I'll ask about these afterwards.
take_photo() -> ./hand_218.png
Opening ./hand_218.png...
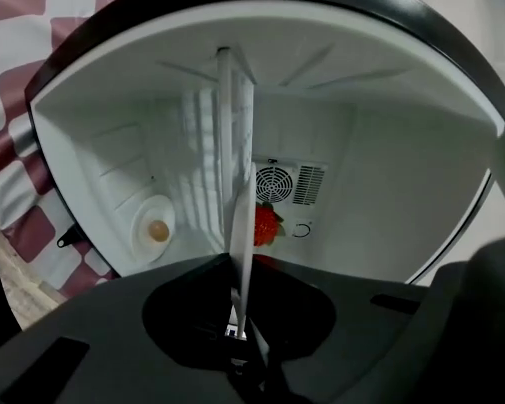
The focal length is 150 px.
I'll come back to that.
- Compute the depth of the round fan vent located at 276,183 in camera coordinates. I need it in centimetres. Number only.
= 27.7
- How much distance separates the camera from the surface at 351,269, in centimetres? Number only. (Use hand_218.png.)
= 21.2
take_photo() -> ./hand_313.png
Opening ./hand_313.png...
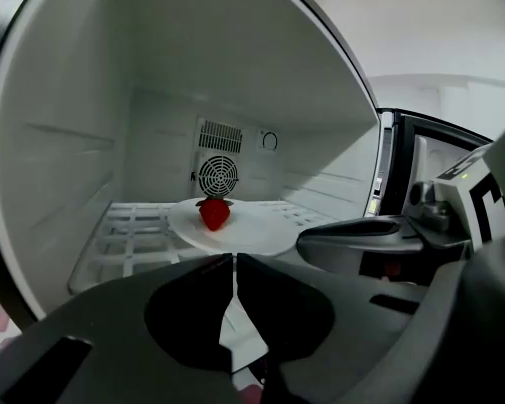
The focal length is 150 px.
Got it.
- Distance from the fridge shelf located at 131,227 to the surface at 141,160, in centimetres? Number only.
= 10.9
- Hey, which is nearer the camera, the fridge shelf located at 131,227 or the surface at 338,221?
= fridge shelf located at 131,227
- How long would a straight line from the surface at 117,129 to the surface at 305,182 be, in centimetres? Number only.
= 34.3
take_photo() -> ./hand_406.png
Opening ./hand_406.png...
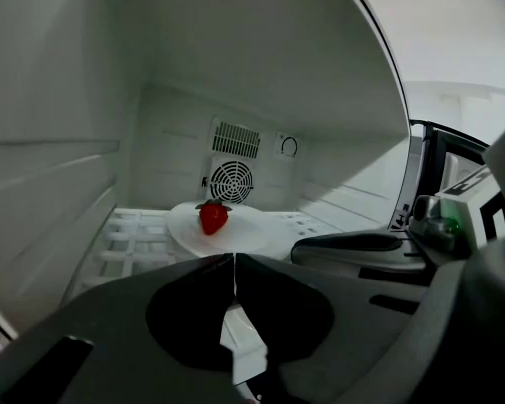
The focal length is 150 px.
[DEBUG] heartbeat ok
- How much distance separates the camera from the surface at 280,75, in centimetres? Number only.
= 11.5
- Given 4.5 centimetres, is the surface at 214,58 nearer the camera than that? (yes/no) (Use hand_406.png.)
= No.
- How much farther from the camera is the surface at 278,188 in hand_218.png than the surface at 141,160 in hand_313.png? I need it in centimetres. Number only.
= 10.2
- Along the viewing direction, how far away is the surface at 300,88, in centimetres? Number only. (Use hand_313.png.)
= 14.9
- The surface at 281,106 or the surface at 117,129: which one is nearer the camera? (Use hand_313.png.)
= surface at 117,129
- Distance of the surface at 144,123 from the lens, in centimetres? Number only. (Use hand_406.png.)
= 14.9
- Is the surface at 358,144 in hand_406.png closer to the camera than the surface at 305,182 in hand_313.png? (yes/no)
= Yes.
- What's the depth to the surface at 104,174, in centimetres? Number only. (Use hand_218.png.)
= 15.8
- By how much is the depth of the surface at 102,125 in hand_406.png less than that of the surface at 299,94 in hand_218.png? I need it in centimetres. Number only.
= 11.2
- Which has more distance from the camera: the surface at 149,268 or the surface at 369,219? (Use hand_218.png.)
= surface at 149,268
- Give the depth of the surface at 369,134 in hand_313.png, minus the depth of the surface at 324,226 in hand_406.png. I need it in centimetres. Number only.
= -6.8
